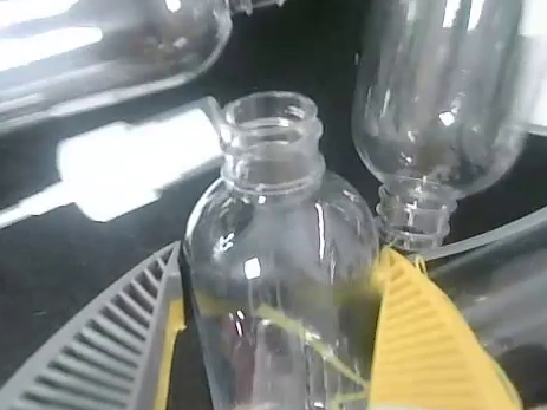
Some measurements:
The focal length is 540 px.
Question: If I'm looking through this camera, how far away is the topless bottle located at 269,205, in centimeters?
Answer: The depth is 10.9cm.

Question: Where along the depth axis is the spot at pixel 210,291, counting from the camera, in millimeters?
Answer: I'd say 113mm.

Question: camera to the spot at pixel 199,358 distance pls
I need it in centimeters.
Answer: Approximately 18.7cm.

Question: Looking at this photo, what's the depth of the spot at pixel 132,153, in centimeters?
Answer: Estimated at 14.9cm.

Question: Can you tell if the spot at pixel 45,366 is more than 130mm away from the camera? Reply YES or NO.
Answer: NO.

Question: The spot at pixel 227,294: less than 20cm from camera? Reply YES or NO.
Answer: YES.

